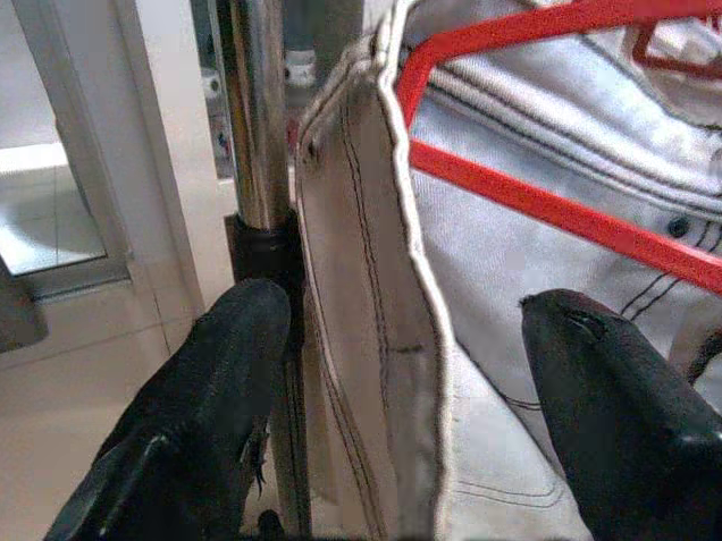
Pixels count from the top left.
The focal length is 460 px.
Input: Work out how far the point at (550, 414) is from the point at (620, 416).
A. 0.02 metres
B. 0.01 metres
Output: A
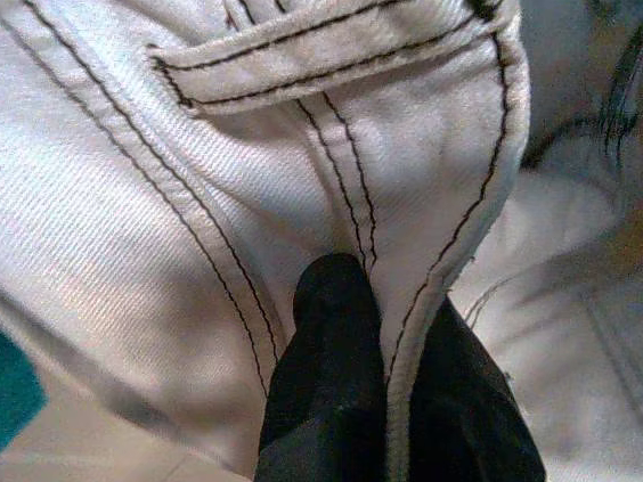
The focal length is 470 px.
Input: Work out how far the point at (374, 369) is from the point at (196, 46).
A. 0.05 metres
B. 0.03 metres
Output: A
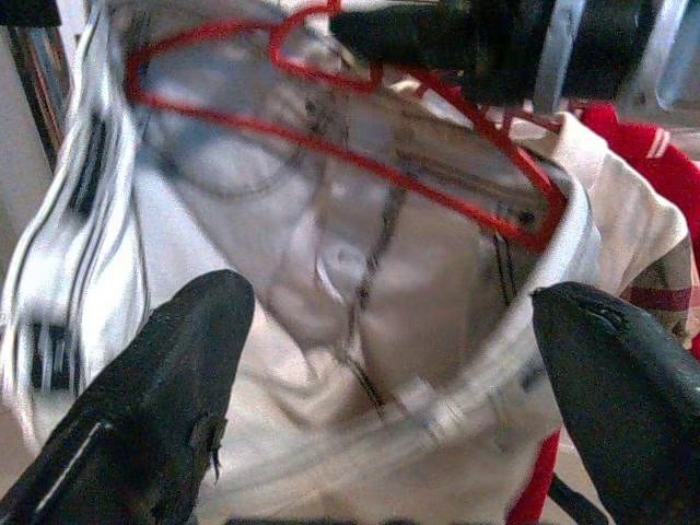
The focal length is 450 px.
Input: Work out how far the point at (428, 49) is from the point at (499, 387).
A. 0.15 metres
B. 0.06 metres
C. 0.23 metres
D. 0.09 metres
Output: A
